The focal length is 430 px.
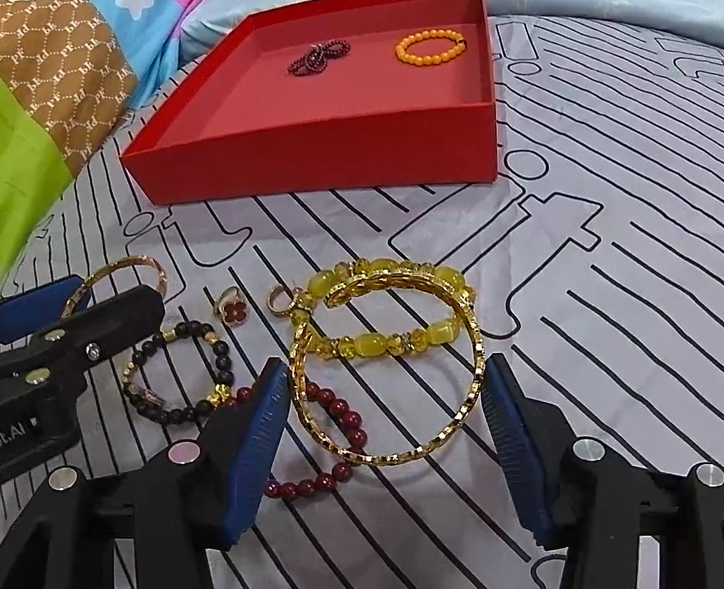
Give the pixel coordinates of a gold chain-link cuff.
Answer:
(476, 371)

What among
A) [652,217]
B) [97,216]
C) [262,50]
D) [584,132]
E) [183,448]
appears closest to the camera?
[183,448]

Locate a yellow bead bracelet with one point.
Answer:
[378,347]

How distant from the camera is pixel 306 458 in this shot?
0.548 feet

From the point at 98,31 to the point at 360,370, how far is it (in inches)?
18.70

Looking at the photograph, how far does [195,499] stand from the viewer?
6.9 cm

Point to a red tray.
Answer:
(315,161)

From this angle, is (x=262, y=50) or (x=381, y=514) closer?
(x=381, y=514)

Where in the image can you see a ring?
(232, 312)

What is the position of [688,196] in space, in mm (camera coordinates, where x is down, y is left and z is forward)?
(-50, -177, 183)

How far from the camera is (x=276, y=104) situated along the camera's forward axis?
32.7 cm

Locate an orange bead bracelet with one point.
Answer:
(431, 48)

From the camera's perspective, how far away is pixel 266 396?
0.333ft

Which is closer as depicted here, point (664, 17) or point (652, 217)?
point (652, 217)

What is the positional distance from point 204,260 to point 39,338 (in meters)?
0.149

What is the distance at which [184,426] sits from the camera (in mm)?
189

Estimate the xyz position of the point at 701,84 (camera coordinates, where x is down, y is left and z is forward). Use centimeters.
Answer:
(-15.9, -26.4, 23.2)

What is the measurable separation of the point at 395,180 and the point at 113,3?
0.445 m

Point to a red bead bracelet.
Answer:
[343, 420]

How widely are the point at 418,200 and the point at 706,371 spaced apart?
0.548ft

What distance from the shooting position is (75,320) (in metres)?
0.116

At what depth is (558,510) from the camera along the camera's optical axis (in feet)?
0.208

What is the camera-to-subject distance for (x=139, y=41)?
419mm
